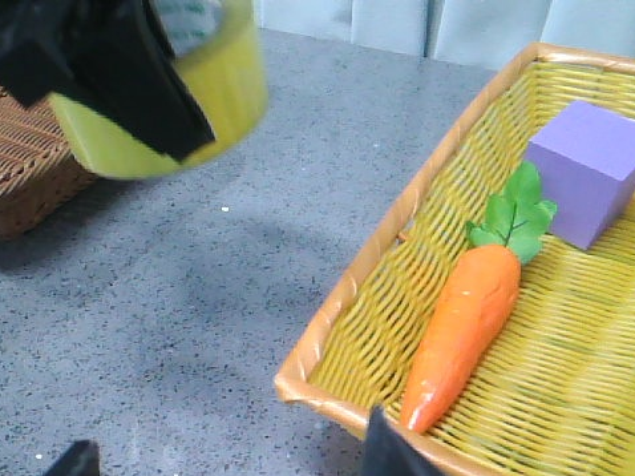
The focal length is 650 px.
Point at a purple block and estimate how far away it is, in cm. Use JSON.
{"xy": [586, 156], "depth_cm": 39.8}
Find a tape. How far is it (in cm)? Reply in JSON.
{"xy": [213, 99], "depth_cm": 29.6}
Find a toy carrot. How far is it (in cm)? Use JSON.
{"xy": [464, 321], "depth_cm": 34.7}
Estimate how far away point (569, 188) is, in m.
0.408
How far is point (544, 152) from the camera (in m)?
0.407
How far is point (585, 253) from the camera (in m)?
0.428
